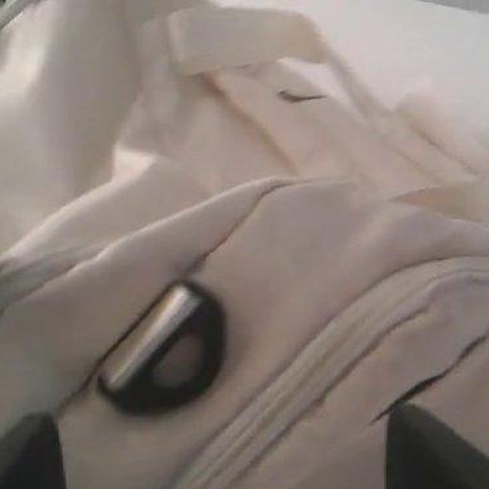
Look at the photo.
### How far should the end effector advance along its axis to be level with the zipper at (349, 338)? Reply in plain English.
The forward offset of the zipper at (349, 338) from the gripper's fingertips along the gripper's axis is 13.9 centimeters.

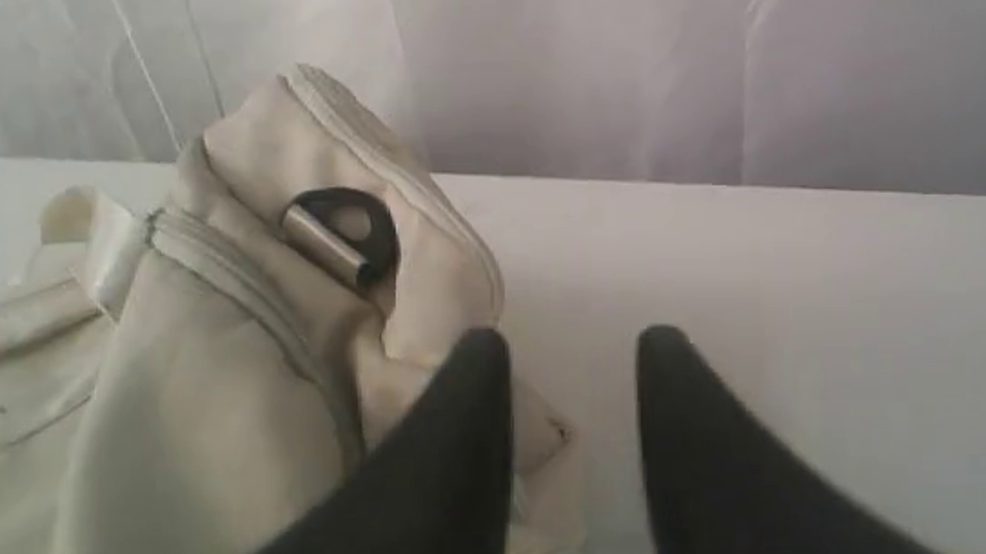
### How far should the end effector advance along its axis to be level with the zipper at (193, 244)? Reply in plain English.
The forward offset of the zipper at (193, 244) from the gripper's fingertips along the gripper's axis is 18.4 centimeters.

